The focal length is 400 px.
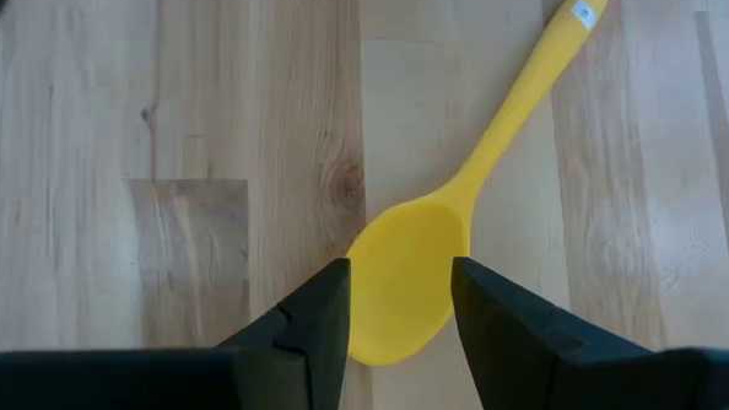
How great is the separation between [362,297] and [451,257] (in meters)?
0.04

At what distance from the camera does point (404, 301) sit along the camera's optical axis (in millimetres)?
142

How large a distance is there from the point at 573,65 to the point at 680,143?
0.07 metres

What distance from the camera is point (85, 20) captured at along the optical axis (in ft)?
0.46

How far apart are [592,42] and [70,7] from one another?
8.53 inches

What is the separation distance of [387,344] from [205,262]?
0.228 feet

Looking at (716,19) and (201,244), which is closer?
(201,244)

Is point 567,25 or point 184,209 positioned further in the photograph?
point 567,25

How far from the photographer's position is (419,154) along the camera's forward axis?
0.525 ft

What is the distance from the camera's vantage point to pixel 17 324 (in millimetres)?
125

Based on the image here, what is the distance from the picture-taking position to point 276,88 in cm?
15.2

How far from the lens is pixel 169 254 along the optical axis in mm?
136

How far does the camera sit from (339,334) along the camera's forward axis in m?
0.08

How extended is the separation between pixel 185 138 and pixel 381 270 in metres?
0.08

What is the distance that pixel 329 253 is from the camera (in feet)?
0.48

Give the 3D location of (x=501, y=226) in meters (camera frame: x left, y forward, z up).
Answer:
(-0.057, 0.163, -0.009)

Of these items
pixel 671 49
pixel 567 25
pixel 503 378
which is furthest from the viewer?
pixel 671 49

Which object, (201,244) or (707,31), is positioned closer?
(201,244)

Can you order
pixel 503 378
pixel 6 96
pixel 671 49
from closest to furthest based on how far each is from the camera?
pixel 503 378 → pixel 6 96 → pixel 671 49

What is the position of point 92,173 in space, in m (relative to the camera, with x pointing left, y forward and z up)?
(0.092, 0.135, 0.011)

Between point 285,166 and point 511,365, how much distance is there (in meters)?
0.10

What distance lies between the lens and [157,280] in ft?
0.44

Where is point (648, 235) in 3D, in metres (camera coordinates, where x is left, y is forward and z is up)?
(-0.129, 0.178, -0.014)
